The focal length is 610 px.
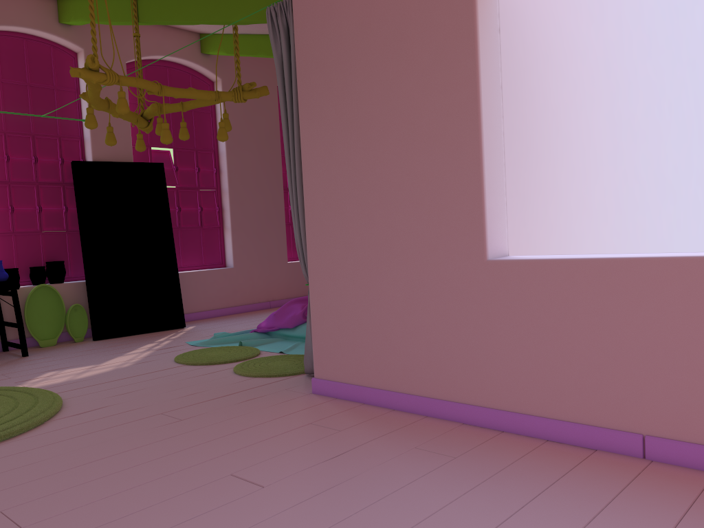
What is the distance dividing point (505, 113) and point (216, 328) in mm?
5220

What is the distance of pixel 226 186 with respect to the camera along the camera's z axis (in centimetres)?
922

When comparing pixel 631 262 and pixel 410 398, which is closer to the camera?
pixel 631 262

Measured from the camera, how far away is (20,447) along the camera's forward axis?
3.46 metres

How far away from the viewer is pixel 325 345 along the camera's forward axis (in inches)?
165

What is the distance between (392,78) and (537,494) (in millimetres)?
2402

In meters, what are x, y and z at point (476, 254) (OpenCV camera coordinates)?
(0.68, -0.09, 3.33)

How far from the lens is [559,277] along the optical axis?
9.89 feet

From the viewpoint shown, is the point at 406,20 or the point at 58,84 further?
the point at 58,84

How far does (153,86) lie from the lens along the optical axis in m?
4.99

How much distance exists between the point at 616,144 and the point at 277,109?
6208 mm

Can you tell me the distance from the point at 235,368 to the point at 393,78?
2806 mm

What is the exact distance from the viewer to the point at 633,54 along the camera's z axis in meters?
5.21

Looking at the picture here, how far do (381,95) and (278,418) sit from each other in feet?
6.78

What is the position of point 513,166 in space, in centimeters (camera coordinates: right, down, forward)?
(97, -63, 366)

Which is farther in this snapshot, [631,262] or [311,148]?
[311,148]

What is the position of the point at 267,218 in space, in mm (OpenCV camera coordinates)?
(-1356, -843, 9737)

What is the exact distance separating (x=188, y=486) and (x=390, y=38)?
2.68 m

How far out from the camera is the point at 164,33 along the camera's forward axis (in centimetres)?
841

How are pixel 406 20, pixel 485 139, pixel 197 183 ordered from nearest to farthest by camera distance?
pixel 485 139 → pixel 406 20 → pixel 197 183

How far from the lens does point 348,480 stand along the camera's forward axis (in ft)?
8.98

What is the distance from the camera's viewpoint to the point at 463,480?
8.75ft

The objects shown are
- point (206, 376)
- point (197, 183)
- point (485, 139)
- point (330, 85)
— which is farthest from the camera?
point (197, 183)
